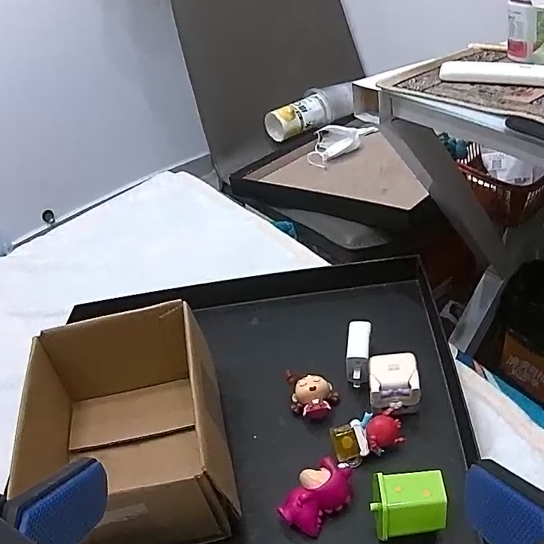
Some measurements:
I'd like to know which is nearer the camera: the black tray near (418, 299) or the open cardboard box near (126, 426).
=> The open cardboard box
Which has the larger distance to the camera, the green block near (411, 503) or the white charger near (358, 348)?
=> The white charger
In this image, is the white cube near (393, 379) narrower than 7.7 centimetres? True or false?
=> True
Calculate the distance from the white cube near (393, 379) to the yellow charm near (346, 444). Round it. Say it as you would aloud.
=> Seven centimetres
